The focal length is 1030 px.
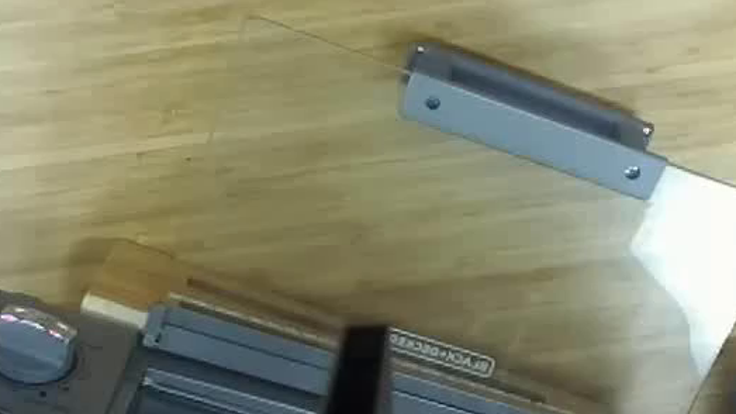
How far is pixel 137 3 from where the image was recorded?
0.546m

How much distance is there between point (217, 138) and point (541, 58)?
0.179 meters

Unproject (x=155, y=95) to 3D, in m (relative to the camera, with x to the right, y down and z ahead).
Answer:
(-0.111, -0.059, 0.566)

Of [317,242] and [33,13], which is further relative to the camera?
[317,242]

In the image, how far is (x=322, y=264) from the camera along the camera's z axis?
0.600 m

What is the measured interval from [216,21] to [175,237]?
128 mm

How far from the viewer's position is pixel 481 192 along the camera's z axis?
575 millimetres

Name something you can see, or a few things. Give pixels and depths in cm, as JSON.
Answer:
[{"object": "handle", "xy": [527, 121], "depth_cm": 49.1}]

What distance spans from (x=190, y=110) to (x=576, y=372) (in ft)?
0.899

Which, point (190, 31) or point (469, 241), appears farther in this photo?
point (469, 241)

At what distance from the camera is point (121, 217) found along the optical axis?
0.598 metres

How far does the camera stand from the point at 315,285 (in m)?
0.607

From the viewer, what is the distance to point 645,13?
1.733 feet

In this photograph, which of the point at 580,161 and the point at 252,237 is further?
the point at 252,237

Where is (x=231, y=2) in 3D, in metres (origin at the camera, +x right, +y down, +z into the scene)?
(-0.068, -0.104, 0.541)

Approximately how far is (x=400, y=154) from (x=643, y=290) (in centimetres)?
16.7

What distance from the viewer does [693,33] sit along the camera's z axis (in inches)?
20.89

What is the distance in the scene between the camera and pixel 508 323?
24.01 inches
